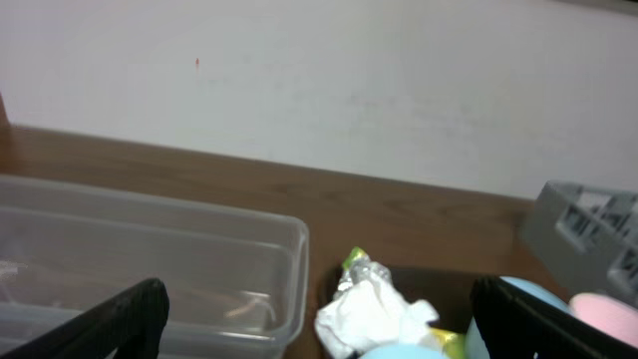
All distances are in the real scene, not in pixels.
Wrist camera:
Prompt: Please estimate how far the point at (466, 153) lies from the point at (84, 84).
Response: Approximately 72 cm

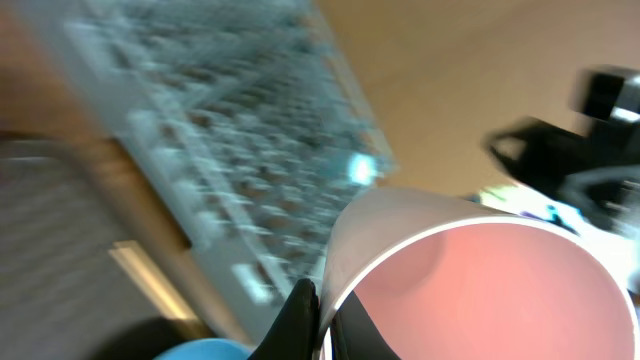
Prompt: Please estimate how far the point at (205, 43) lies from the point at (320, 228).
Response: Approximately 35 cm

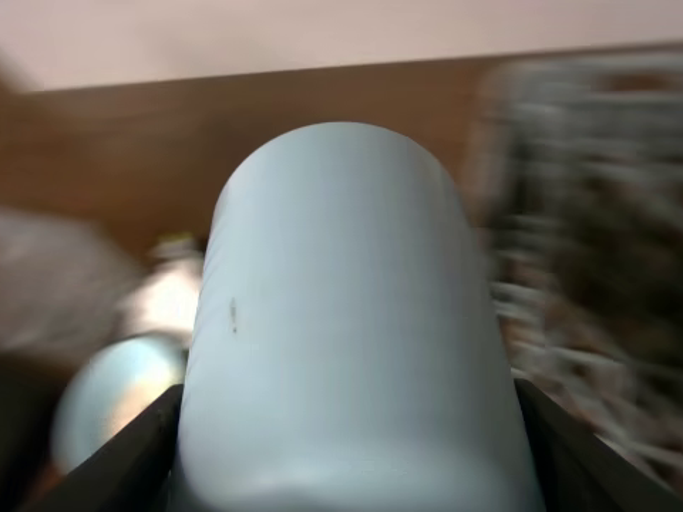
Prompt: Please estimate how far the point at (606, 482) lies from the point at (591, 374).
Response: Approximately 30 cm

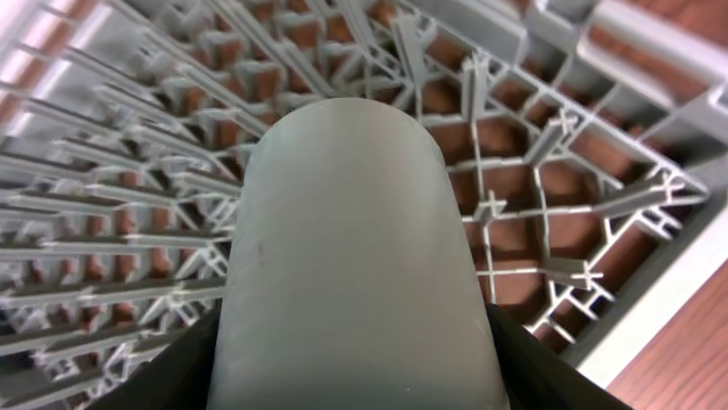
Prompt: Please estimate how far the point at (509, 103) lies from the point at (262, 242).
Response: Approximately 24 cm

